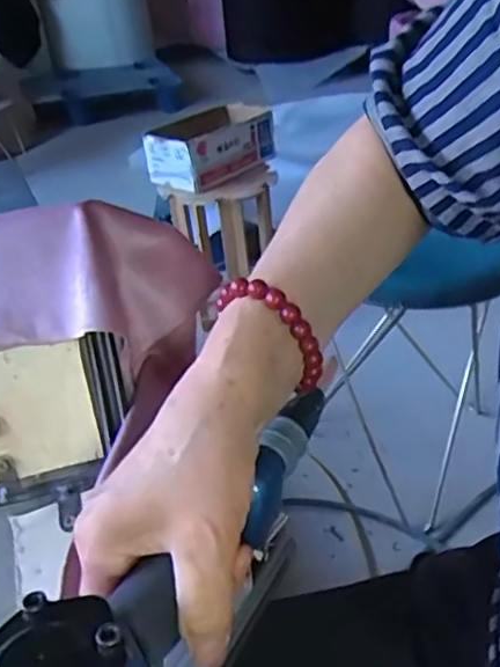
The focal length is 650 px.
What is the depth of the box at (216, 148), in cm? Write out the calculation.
Edges: (148, 171), (272, 125)
Real size ≈ 27.1 cm
Size in the image = sqrt((272 - 148)^2 + (171 - 125)^2) = 132 px
Distance = focal length * real size / size in the image = 650 * 27.1 / 132 = 133.4 cm
